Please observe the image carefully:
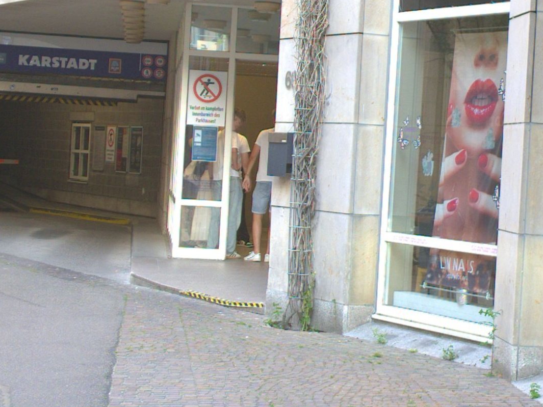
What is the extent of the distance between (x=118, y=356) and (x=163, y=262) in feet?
25.7

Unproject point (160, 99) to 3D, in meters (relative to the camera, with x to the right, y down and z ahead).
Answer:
(-2.05, -1.90, 32.28)

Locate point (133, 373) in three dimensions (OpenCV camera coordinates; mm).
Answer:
(-920, 1131, 11762)

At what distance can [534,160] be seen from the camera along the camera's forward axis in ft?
38.3

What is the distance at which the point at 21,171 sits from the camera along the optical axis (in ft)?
131

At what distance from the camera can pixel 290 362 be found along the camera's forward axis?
498 inches

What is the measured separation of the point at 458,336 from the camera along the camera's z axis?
530 inches

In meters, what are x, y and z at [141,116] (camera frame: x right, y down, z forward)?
(-2.46, -1.64, 33.19)

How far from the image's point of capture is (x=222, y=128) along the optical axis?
21249 mm

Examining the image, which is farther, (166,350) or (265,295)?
(265,295)

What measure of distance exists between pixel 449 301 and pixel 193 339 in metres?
2.06

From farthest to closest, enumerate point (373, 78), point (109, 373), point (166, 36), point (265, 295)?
point (166, 36)
point (265, 295)
point (373, 78)
point (109, 373)

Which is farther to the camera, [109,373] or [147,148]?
[147,148]

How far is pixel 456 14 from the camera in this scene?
1375cm

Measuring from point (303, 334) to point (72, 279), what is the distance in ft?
16.9

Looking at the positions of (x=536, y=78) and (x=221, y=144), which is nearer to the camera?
(x=536, y=78)

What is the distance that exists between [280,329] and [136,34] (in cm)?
1374

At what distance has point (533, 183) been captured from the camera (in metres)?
11.6

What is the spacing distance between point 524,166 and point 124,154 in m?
22.3

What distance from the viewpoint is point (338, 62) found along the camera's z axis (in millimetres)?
14849

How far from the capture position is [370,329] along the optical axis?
14479 millimetres

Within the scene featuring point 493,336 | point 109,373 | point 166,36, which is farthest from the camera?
point 166,36

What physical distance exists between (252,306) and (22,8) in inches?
349
